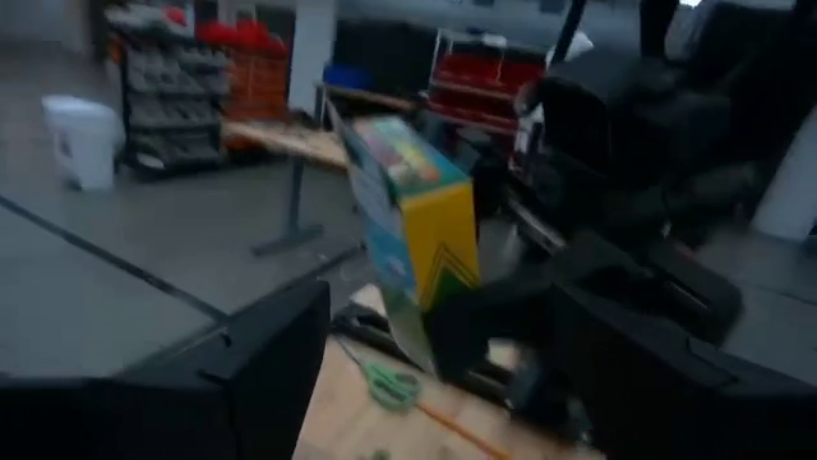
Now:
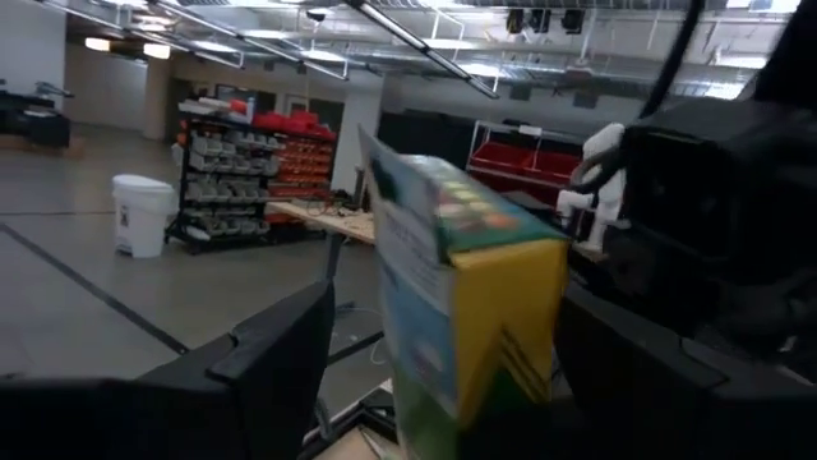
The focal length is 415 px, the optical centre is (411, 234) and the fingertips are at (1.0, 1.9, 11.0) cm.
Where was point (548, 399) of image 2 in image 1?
[479, 285]
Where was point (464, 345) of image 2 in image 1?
[417, 259]
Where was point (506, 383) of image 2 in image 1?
[449, 280]
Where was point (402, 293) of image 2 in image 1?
[373, 228]
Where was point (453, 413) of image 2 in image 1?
[416, 301]
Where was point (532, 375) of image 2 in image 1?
[467, 271]
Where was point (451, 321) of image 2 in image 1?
[406, 244]
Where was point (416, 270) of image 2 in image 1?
[379, 212]
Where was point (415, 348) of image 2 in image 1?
[387, 262]
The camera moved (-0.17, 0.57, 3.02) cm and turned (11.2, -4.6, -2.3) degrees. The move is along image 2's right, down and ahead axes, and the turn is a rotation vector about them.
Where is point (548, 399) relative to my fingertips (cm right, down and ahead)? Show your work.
Match in image 1: (479, 285)
Lens distortion: small
With the camera's turn undone = (479, 285) rotated by (-11.2, 4.6, 2.3) degrees = (514, 376)
Shift in x = 514 - 548 = -34 px
Pixels from centre = 514 - 411 = 103 px
Depth = (focal length * move right - pixels from centre * move ahead) / shift = (415 * (-0.17) - 103 * 3.02) / (-34) = (-70.55 - 311.06) / (-34) = -381.61 / (-34) = 11.2 cm
Right of the camera = (x - centre x) * depth / focal length = (548 - 411) * 11.2 / 415 = 3.7 cm
Down from the camera = (y - centre y) * depth / focal length = (399 - 234) * 11.2 / 415 = 4.5 cm
Offset = (right, down, depth) - fingertips = (3.7, 4.5, 11.2) - (1.0, 1.9, 11.0) = (2.7, 2.6, 0.2) cm
Is that point where the fingertips would close? no
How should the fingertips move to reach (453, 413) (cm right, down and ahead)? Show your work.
Match in image 1: (416, 301)
Lens distortion: small
With the camera's turn undone = (416, 301) rotated by (-11.2, 4.6, 2.3) degrees = (446, 389)
Shift in y = 389 - 413 = -24 px
Pixels from centre = 389 - 234 = 155 px
Depth = (focal length * move down - pixels from centre * move ahead) / shift = (415 * 0.57 - 155 * 3.02) / (-24) = (236.55 - 468.1) / (-24) = -231.55 / (-24) = 9.6 cm
Right of the camera = (x - centre x) * depth / focal length = (453 - 411) * 9.6 / 415 = 1.0 cm
Down from the camera = (y - centre y) * depth / focal length = (413 - 234) * 9.6 / 415 = 4.1 cm
Offset = (right, down, depth) - fingertips = (1.0, 4.1, 9.6) - (1.0, 1.9, 11.0) = (0.0, 2.2, -1.4) cm
Is that point where the fingertips would close? maybe
